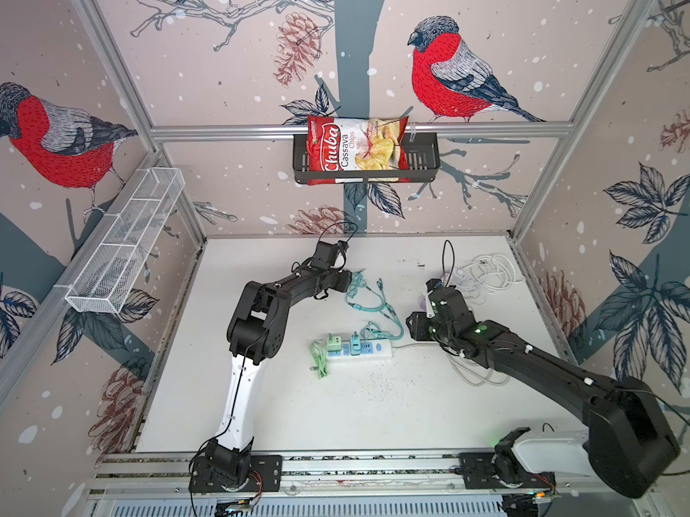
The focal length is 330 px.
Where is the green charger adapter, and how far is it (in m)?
(334, 343), 0.881 m
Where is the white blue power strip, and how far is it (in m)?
(367, 348), 0.917 m
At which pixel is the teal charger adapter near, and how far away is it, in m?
(355, 341), 0.881 m
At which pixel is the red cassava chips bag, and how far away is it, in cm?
(341, 151), 90.9 cm
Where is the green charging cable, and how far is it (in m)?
(320, 354), 0.906 m
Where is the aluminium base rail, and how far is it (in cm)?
(331, 488), 72.8 cm
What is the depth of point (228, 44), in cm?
82.8
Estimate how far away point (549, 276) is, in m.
1.10
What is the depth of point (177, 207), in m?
1.15
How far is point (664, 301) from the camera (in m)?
0.70
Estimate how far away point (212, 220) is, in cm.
124.2
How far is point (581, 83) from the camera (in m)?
0.89
